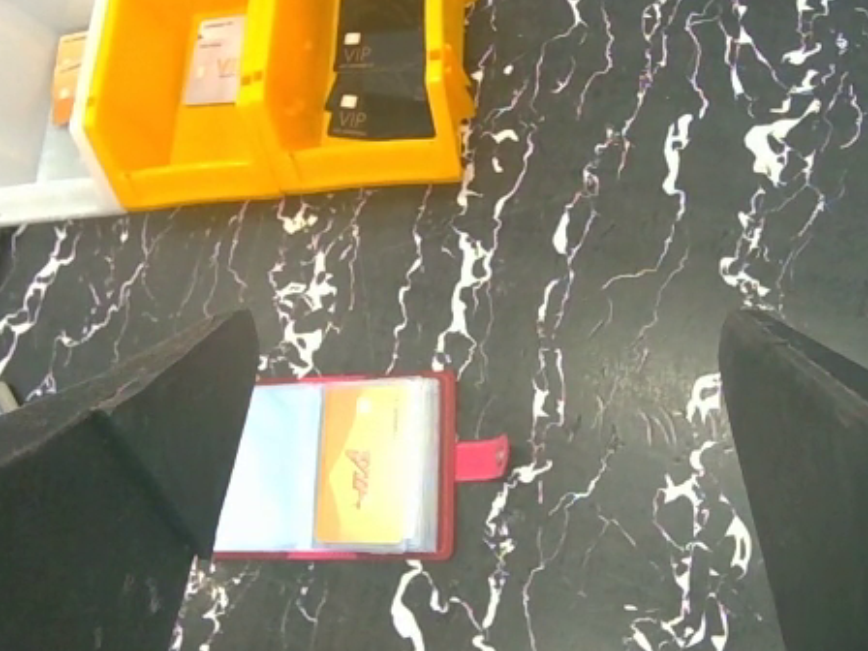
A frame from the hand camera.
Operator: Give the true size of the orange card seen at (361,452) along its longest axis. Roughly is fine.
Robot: about 3 in
